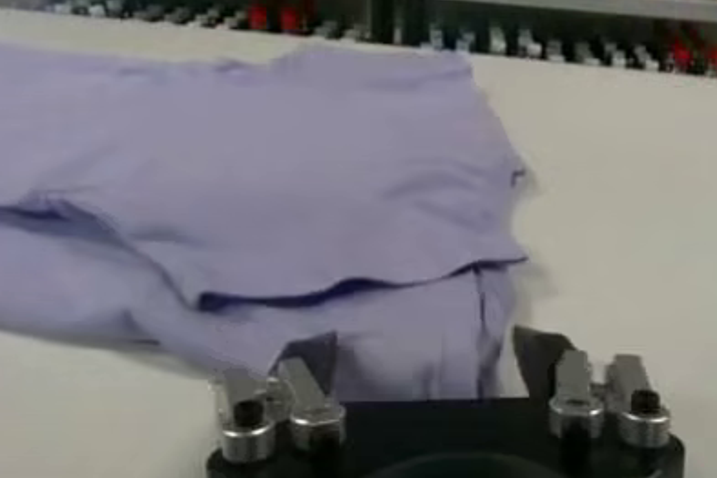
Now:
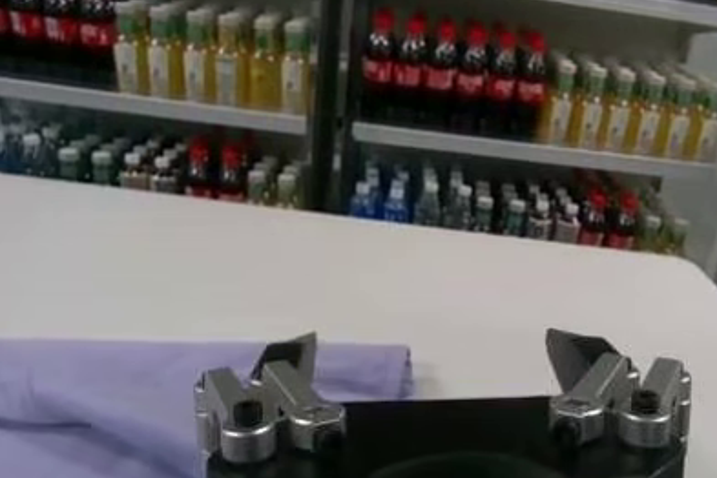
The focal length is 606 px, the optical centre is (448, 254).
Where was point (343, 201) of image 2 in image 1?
hidden
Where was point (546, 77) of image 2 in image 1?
out of view
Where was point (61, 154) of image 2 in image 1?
hidden
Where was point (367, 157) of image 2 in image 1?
[431, 19]
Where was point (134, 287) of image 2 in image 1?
[185, 109]
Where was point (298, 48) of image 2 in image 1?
out of view
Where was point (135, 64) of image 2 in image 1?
out of view
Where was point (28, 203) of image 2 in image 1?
[81, 39]
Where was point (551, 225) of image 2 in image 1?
hidden
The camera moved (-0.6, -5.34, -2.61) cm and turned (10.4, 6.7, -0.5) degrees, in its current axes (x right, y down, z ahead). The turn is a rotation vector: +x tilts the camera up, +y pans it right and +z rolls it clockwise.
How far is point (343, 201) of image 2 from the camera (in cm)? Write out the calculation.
Same point in image 1: hidden, so can't triangulate
Depth ≈ 144.2 cm
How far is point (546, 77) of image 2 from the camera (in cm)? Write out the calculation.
Same point in image 1: out of view, so can't triangulate
Depth ≈ 145.4 cm
